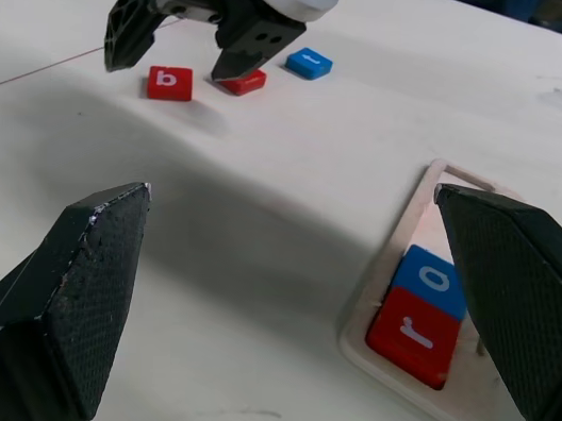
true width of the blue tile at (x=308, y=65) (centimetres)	3.5
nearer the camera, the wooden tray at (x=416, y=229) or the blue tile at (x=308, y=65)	wooden tray
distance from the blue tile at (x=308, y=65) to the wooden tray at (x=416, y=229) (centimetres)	17.6
